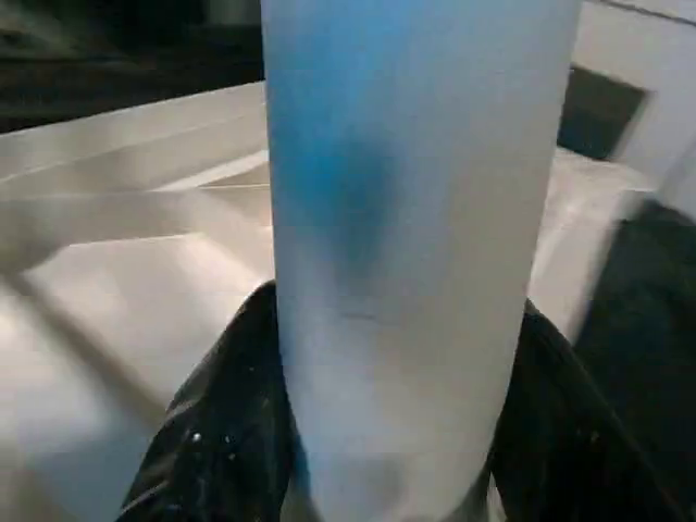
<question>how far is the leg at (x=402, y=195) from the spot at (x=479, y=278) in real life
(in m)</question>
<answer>0.018 meters.</answer>
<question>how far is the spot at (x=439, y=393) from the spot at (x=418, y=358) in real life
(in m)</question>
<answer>0.008 meters.</answer>
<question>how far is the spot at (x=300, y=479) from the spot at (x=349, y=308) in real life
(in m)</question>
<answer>0.039 meters.</answer>
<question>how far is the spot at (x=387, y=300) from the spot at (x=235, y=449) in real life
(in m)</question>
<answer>0.030 meters.</answer>
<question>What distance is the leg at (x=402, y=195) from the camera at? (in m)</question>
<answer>0.056 meters.</answer>
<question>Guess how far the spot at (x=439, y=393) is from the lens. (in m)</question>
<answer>0.068 meters.</answer>
